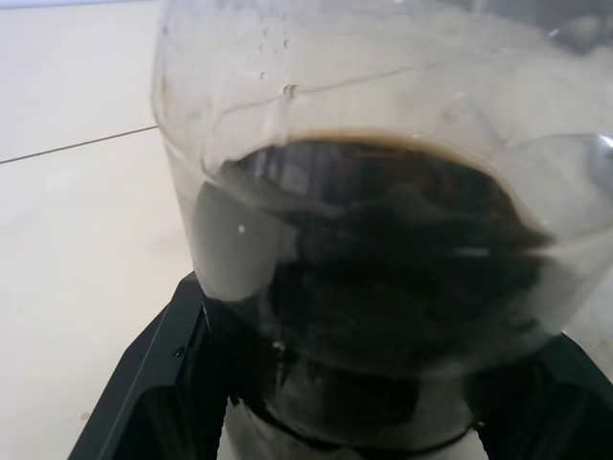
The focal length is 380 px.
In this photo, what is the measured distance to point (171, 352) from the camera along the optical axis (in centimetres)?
6.3

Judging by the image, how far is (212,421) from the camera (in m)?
0.070

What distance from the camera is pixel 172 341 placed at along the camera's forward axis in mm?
65

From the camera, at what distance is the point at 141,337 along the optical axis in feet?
0.233

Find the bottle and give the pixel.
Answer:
(374, 239)

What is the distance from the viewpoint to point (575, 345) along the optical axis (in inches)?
3.06

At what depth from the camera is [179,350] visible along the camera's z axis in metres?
0.064
